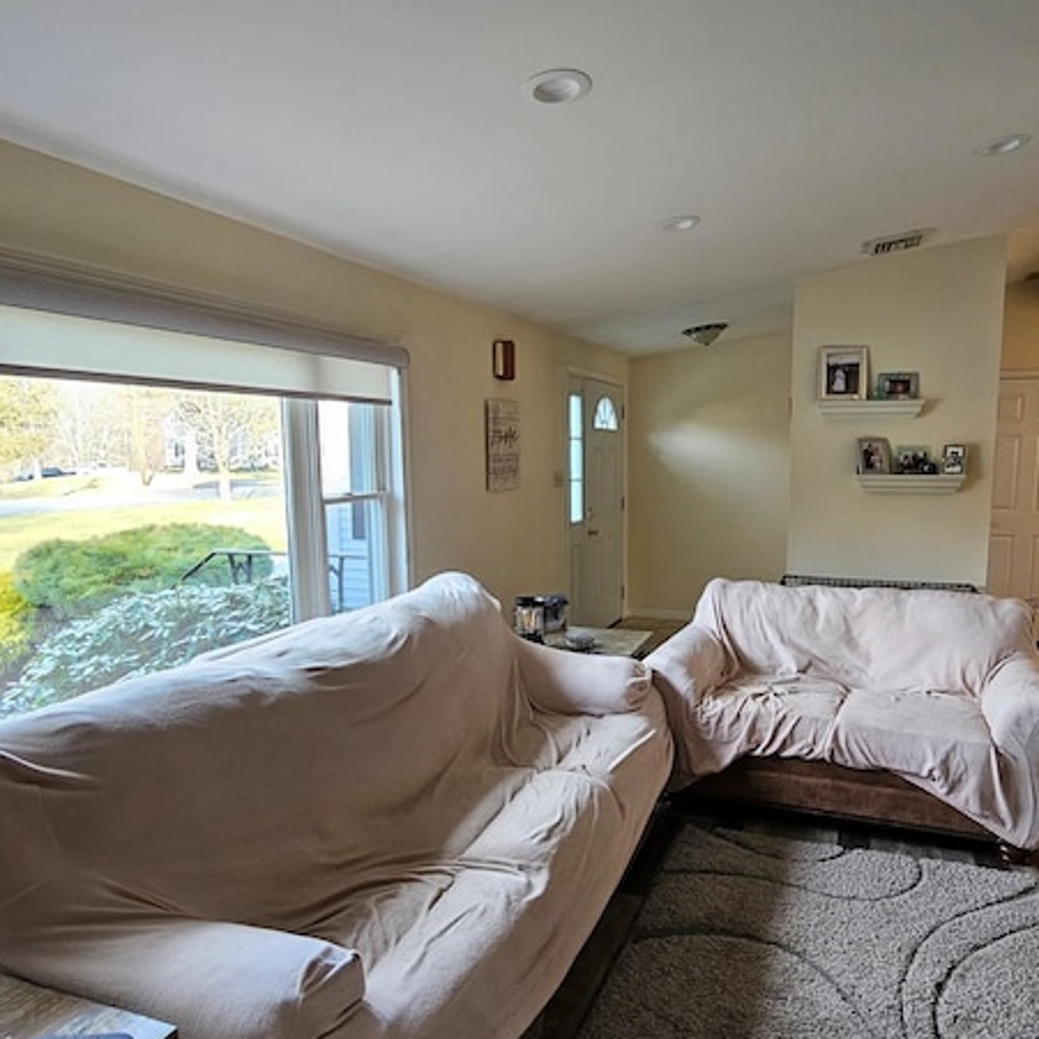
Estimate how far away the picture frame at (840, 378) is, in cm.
471.1
